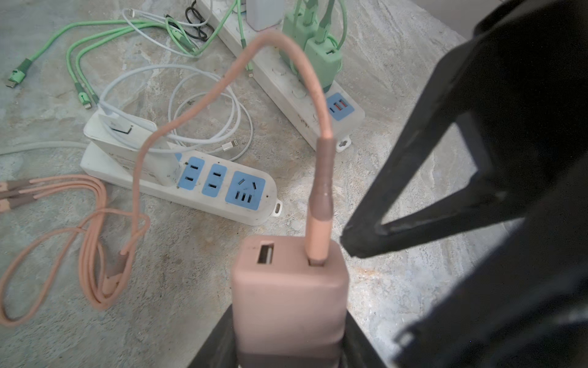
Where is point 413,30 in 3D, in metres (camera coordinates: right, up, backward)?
(0.256, 0.304, -0.409)

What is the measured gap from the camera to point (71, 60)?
0.27 meters

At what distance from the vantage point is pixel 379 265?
0.23m

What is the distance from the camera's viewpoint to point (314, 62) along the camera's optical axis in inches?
9.33

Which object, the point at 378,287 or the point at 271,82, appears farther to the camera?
the point at 271,82

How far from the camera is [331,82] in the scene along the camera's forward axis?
0.26m

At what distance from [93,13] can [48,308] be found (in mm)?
373

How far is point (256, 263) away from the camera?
0.07 metres

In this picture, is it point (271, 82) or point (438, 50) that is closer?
point (271, 82)

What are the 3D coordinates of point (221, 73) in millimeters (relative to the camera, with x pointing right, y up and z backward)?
(-92, 165, -299)

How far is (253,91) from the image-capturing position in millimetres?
296

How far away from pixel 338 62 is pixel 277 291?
0.24 meters

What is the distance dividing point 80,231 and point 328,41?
0.32 m

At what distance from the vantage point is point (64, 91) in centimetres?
25.3

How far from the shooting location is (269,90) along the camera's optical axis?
0.28 metres

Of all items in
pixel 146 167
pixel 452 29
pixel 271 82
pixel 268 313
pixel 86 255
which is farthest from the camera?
pixel 452 29

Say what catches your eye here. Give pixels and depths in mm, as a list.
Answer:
- white power strip (270, 205): 213 mm
- pink charger (288, 287): 68 mm

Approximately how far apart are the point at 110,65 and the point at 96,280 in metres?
0.26
